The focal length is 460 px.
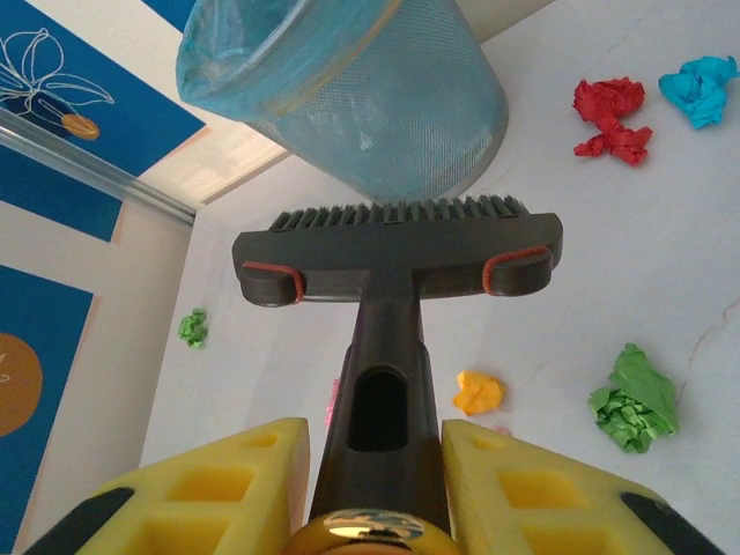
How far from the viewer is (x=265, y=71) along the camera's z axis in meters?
0.339

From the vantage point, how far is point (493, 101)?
1.607 feet

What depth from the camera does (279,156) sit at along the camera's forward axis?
0.838 m

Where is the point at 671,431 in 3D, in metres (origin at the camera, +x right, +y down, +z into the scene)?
(0.208, 0.106, 0.309)

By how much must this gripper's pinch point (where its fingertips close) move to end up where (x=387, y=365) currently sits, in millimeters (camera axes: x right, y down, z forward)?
(3, -13, 11)

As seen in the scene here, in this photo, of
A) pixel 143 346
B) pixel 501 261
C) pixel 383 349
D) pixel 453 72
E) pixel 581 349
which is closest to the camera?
pixel 383 349

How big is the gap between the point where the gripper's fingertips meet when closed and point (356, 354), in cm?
2.4

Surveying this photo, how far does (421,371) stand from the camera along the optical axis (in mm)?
106

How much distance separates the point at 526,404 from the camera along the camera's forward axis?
39.5 cm

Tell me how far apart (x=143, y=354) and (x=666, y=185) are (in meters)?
0.877

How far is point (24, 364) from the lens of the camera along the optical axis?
72.2 cm

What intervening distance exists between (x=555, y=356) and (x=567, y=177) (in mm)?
180

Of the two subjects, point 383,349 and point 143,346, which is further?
point 143,346

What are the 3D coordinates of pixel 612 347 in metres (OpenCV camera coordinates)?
(0.199, 0.057, 0.367)

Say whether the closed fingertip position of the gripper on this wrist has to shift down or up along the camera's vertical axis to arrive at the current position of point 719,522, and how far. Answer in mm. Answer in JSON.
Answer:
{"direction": "down", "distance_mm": 124}

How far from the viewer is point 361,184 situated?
510 millimetres

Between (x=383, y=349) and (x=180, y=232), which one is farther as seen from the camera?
(x=180, y=232)

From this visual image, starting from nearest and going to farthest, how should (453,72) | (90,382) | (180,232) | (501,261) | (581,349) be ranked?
(501,261) < (581,349) < (453,72) < (90,382) < (180,232)

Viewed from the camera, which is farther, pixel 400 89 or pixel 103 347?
pixel 103 347

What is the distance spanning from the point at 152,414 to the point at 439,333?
1.925 feet

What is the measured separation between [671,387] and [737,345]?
0.053m

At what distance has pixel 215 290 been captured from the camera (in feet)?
2.662

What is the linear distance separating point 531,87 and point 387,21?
0.791 feet

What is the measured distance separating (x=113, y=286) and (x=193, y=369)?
0.845 feet

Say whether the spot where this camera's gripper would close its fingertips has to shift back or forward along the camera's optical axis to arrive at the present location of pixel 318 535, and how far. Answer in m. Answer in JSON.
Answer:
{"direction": "back", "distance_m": 0.029}

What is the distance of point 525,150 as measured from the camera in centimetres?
49.1

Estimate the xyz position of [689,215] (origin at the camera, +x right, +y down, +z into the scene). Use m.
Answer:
(0.261, -0.050, 0.365)
